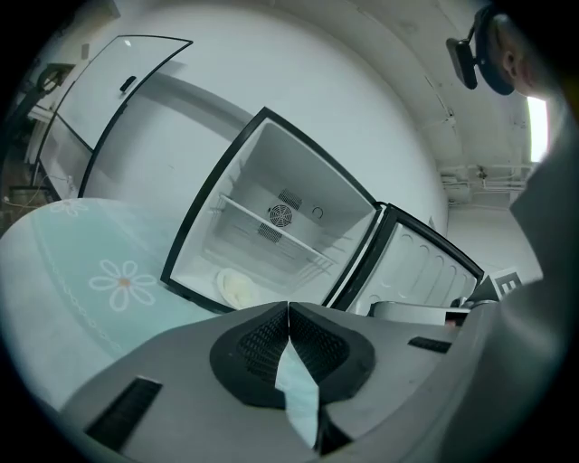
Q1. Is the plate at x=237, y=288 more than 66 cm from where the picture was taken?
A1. No

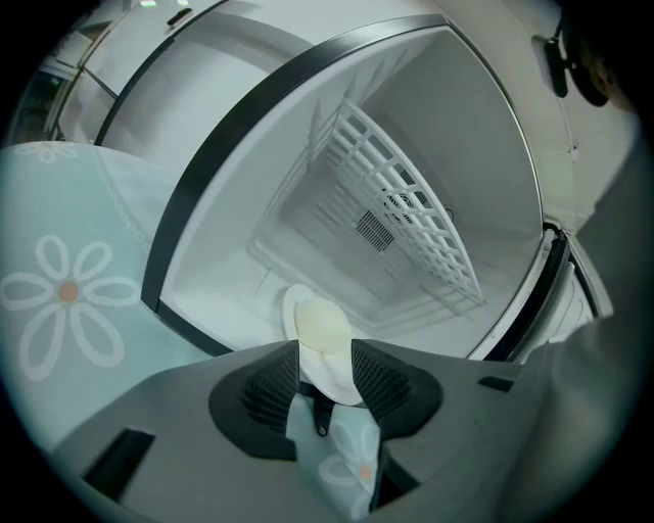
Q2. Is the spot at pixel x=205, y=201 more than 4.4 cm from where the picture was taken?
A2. Yes

